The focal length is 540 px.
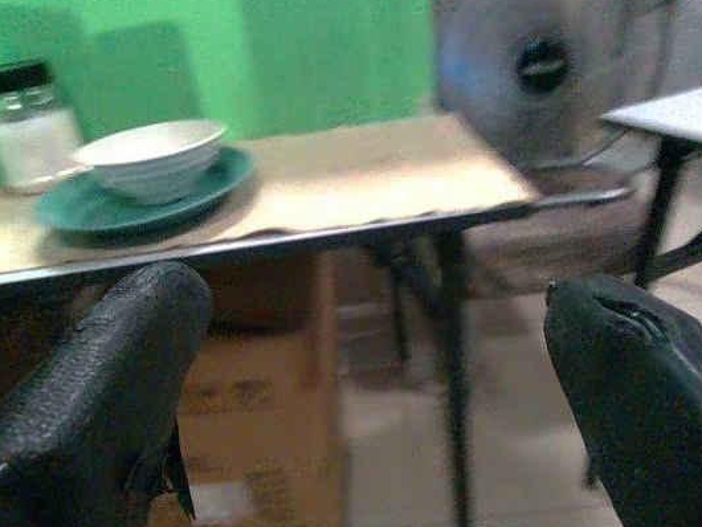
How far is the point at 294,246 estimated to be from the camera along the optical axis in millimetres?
442

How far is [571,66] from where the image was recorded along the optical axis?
947 mm

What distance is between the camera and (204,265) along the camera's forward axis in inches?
17.34

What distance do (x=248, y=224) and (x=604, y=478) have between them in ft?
1.388

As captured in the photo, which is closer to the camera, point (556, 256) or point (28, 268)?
point (28, 268)

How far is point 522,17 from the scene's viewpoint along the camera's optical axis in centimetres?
92.3

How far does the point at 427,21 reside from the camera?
2.214 ft

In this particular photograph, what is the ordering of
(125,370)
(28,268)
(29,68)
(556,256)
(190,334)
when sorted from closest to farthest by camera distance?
(125,370)
(190,334)
(28,268)
(29,68)
(556,256)

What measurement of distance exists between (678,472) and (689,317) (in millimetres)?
22

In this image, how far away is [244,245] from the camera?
44.0 cm

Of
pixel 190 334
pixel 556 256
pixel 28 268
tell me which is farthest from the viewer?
pixel 556 256

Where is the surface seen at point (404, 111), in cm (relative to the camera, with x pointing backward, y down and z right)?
(-73.0, -20.6, 7.2)

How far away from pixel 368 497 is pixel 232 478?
11.90 inches

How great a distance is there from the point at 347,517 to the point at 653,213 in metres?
0.676

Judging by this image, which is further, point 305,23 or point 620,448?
point 305,23

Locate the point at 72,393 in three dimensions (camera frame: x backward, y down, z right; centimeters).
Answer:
(-6.1, 1.5, -3.2)

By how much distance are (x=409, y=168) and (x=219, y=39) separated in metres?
0.307

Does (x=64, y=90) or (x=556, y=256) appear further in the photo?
(x=556, y=256)

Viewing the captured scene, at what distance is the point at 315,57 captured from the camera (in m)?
0.683

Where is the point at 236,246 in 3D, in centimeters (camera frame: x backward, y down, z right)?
(-43.9, -1.3, -9.4)

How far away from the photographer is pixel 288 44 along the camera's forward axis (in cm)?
67.2

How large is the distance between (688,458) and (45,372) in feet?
0.253

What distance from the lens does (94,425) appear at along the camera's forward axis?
0.198 feet
